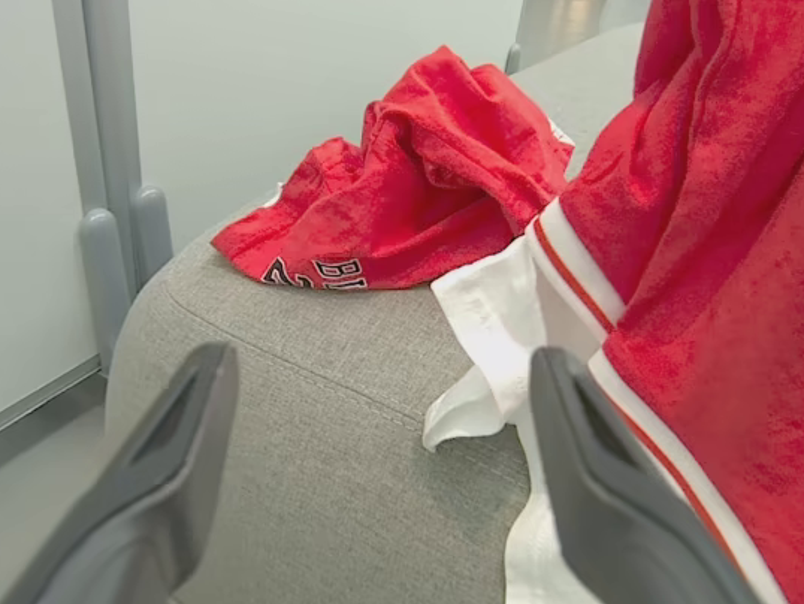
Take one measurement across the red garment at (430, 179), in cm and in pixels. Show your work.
True size ≈ 16.1 cm
Endpoints: (306, 288), (526, 95)
Size in the image = √((526 - 306)² + (288 - 95)²) = 293 px
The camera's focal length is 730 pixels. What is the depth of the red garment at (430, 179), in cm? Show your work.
Depth = focal length × true size / size in the image = 730 × 16.1 / 293 = 40.1 cm
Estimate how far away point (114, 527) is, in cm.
7.3
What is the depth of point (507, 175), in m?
0.365
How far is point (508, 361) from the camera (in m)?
0.281
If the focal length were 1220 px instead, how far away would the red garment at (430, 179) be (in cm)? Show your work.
Depth = focal length × true size / size in the image = 1220 × 16.1 / 293 = 67.0 cm
